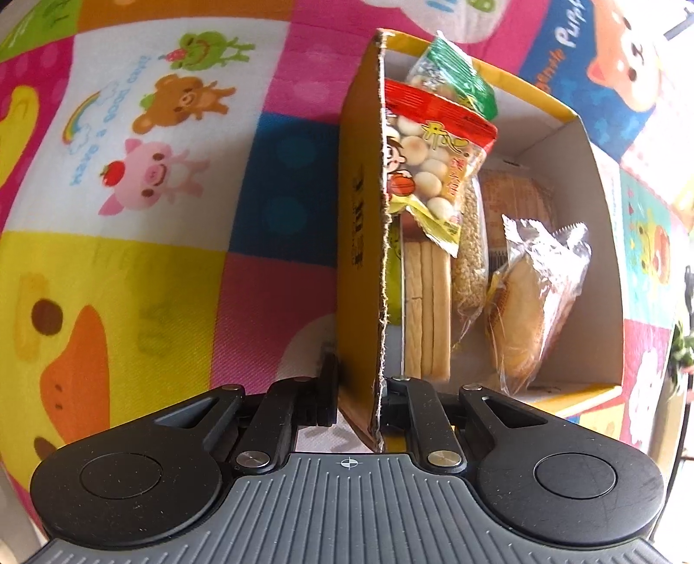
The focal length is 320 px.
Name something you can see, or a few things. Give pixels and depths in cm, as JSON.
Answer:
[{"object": "box", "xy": [607, 243], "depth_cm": 14.7}]

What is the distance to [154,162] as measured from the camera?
159mm

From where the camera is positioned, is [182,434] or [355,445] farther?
[355,445]

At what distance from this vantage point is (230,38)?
0.589 feet

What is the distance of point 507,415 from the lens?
75 millimetres

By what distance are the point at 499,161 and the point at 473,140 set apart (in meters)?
0.076

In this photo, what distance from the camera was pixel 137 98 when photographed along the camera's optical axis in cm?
16.4

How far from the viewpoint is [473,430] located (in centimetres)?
7.5

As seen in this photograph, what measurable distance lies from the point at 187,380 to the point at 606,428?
1.164 ft

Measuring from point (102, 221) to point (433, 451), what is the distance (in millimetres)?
197

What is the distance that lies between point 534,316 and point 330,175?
13.7 cm

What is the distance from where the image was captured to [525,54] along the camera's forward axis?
0.195 m

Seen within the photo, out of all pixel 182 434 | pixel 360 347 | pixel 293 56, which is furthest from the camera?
pixel 293 56

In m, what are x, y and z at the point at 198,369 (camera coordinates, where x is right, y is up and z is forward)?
(-0.076, -0.042, 0.149)

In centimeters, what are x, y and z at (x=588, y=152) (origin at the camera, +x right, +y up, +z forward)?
(15.6, 8.7, 15.3)

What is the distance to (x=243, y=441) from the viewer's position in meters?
0.063

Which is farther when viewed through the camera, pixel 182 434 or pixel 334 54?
pixel 334 54

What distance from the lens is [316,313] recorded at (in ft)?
0.558
